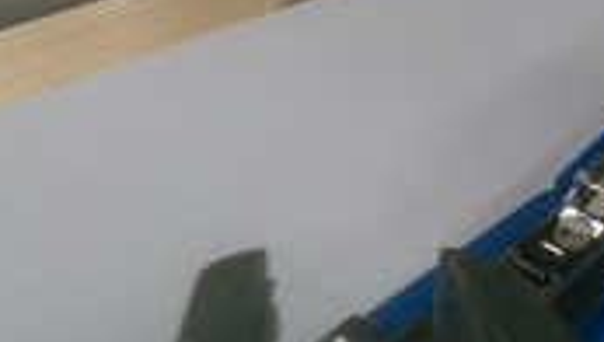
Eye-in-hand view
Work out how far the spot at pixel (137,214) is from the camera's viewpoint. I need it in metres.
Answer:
Estimated at 0.21 metres.
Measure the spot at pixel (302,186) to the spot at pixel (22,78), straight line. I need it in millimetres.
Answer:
Best guess: 158 millimetres.
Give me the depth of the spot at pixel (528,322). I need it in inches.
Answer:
Around 3 inches.
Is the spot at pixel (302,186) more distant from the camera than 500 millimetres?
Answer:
No
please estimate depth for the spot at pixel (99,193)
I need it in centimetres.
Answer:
Roughly 22 centimetres from the viewpoint.
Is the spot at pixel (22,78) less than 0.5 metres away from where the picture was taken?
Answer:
Yes
